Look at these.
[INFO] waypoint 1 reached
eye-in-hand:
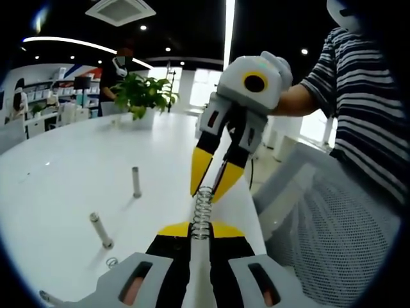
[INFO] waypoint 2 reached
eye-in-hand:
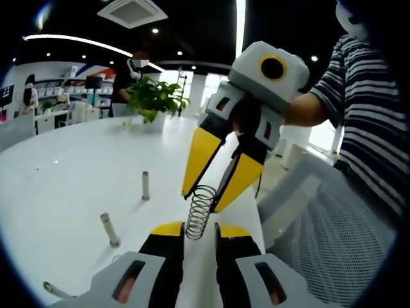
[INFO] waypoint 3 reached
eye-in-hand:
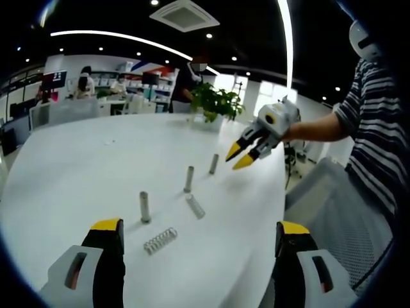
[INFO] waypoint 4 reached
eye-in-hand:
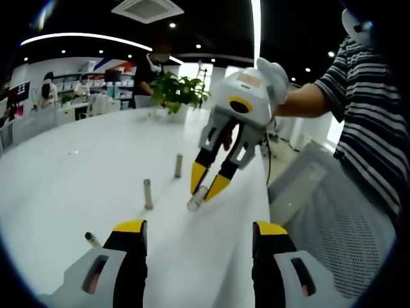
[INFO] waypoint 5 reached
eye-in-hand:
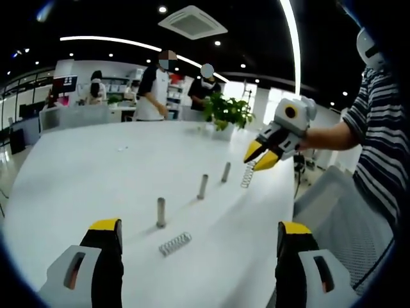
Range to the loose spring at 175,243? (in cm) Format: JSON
{"value_cm": 17.2}
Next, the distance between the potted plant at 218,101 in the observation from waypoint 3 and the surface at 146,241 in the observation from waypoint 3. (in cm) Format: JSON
{"value_cm": 84.8}
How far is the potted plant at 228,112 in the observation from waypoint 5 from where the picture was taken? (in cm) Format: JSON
{"value_cm": 85.2}
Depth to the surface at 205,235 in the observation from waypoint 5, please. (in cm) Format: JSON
{"value_cm": 20.2}
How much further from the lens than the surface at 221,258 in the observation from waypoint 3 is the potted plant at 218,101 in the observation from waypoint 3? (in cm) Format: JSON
{"value_cm": 67.1}
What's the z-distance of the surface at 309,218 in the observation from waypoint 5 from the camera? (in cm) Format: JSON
{"value_cm": 25.6}
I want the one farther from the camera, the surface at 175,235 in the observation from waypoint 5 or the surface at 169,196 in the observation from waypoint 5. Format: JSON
{"value": "surface at 169,196 in the observation from waypoint 5"}
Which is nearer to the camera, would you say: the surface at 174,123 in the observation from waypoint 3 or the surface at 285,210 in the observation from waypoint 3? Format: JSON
{"value": "surface at 285,210 in the observation from waypoint 3"}
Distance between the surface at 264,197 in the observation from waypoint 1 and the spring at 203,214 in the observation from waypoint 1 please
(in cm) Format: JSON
{"value_cm": 21.3}
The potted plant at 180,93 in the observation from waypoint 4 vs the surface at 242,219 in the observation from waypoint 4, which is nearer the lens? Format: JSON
{"value": "surface at 242,219 in the observation from waypoint 4"}
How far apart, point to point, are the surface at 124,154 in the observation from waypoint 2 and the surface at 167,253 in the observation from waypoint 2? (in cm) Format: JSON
{"value_cm": 41.9}
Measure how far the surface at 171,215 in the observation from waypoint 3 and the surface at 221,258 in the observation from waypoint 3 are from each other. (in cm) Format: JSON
{"value_cm": 10.9}
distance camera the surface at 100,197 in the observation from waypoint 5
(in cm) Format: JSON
{"value_cm": 21.3}
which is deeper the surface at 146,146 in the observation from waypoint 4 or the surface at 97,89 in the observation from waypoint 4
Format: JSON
{"value": "surface at 97,89 in the observation from waypoint 4"}
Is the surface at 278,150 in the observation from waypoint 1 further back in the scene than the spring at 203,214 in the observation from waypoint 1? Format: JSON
{"value": true}
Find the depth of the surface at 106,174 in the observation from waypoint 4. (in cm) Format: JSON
{"value_cm": 26.3}
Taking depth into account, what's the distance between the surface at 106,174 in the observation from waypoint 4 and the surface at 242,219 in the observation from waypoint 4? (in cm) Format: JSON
{"value_cm": 31.1}
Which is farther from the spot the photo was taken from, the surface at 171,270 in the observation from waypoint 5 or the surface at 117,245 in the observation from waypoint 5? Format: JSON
{"value": "surface at 171,270 in the observation from waypoint 5"}
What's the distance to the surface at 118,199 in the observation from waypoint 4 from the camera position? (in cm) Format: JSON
{"value_cm": 20.8}
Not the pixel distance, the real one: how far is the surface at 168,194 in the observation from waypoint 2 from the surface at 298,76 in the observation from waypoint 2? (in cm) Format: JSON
{"value_cm": 28.9}
